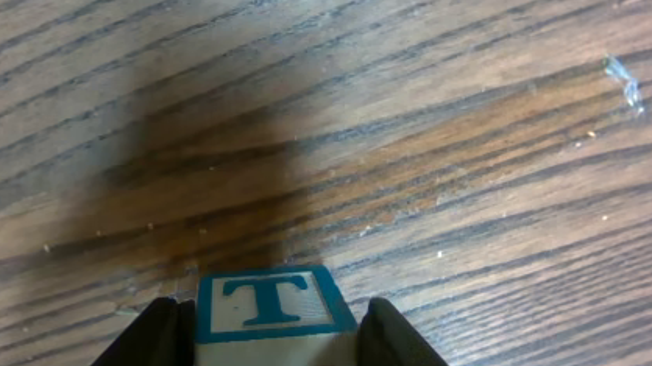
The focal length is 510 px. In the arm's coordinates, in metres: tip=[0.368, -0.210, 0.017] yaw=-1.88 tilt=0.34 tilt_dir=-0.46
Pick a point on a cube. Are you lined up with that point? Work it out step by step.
Cube: pixel (276, 330)
Going straight down, the gripper lands at: (254, 326)
Gap right in the image ≈ 0.004 m
Gap up in the image ≈ 0.000 m
Image right, in the arm's axes = (cos(yaw), sin(yaw)) = (cos(-1.88), sin(-1.88)) = (-0.304, -0.953)
Image up, in the arm's axes = (-sin(yaw), cos(yaw)) = (0.953, -0.304)
Move = gap right · image right + gap up · image up = 0.004 · (-0.304, -0.953) + 0.000 · (0.953, -0.304) = (-0.001, -0.004) m
New position = tip + move = (0.368, -0.210) + (-0.001, -0.004) = (0.367, -0.214) m
Distance to move = √((-0.001)² + (-0.004)²) = 0.004 m
Lined up (within 0.02 m)? 0.004 < 0.02, so yes
